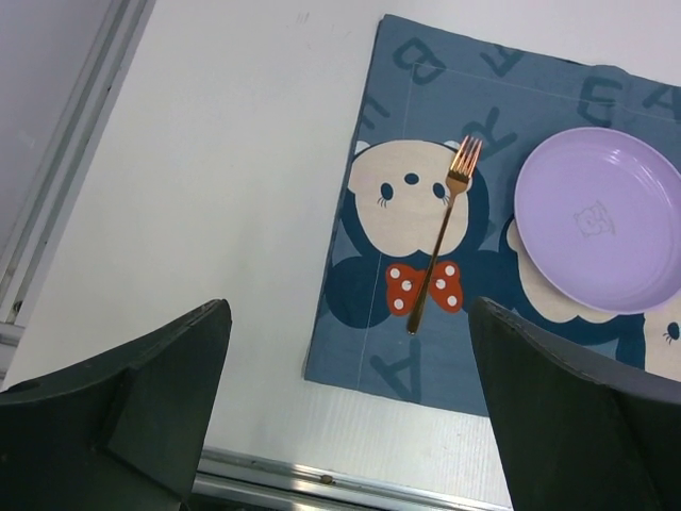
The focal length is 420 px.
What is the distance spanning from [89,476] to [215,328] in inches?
2.54

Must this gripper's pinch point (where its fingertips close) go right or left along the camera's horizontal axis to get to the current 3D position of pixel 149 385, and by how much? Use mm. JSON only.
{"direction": "left", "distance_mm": 44}

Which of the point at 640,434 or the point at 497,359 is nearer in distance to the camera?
the point at 640,434

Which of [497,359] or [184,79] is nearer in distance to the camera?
[497,359]

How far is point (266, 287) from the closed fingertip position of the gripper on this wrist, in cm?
26.0

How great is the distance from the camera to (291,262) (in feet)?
1.331

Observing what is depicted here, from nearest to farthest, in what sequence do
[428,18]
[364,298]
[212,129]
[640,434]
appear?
[640,434] < [364,298] < [212,129] < [428,18]

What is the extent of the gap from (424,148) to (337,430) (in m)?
0.296

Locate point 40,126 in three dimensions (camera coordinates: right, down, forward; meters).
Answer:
(-0.321, -0.137, 0.432)

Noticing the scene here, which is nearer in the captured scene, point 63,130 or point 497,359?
point 497,359

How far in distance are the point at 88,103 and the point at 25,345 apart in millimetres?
255

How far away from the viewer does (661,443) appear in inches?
2.27

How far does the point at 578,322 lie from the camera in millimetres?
414

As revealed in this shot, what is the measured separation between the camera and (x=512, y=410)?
11.1cm

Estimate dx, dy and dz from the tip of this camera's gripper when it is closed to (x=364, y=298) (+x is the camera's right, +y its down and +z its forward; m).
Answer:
(0.017, 0.022, 0.252)

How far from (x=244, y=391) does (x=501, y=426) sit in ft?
0.978

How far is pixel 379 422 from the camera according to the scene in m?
0.378

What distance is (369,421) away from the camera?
1.239 ft

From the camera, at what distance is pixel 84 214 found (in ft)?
1.312

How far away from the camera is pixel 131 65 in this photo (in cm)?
44.3

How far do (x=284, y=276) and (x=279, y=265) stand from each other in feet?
0.039

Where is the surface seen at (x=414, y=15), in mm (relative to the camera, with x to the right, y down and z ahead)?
(81, -285, 488)

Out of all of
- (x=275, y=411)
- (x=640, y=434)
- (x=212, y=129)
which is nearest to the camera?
(x=640, y=434)

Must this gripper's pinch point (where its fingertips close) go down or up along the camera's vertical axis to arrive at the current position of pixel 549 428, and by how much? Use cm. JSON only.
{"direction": "down", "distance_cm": 1.9}

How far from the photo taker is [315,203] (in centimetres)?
42.2

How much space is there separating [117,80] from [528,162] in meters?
0.446

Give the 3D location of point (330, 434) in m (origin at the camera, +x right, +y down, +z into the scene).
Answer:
(-0.014, 0.161, 0.373)
